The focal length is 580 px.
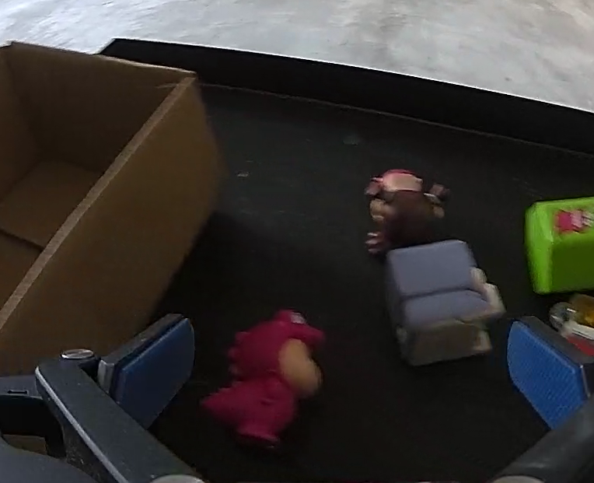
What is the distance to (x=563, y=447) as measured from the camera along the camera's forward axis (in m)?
0.064

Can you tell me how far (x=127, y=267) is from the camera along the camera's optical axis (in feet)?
0.795

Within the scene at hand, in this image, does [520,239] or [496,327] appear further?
[520,239]

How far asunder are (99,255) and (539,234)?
197 mm

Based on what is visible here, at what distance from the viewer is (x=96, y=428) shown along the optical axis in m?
0.072

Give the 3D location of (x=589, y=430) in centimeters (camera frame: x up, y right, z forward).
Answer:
(-2.6, 3.8, 6.7)

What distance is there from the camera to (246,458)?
233 mm

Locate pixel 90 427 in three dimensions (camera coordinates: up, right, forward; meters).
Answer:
(-0.025, -0.028, 0.072)

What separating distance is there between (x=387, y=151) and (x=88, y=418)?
0.299 m

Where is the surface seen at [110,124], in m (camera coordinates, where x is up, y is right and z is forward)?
(0.065, -0.107, 0.315)

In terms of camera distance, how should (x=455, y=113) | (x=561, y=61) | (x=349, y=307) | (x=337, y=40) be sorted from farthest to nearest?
1. (x=337, y=40)
2. (x=561, y=61)
3. (x=455, y=113)
4. (x=349, y=307)

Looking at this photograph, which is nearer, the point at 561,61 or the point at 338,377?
the point at 338,377

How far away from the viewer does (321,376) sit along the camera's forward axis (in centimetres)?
25.7

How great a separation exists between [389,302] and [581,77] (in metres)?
0.276

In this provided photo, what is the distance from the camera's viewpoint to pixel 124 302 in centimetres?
24.4

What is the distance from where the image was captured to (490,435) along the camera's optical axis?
9.02 inches

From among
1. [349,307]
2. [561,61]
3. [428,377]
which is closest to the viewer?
[428,377]

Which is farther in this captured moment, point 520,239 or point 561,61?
point 561,61

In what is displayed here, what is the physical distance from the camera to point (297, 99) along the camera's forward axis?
391mm

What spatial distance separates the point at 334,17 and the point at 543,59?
19.4 cm

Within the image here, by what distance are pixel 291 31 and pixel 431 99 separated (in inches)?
7.56

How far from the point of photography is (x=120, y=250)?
236mm

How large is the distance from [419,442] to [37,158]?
0.291 metres
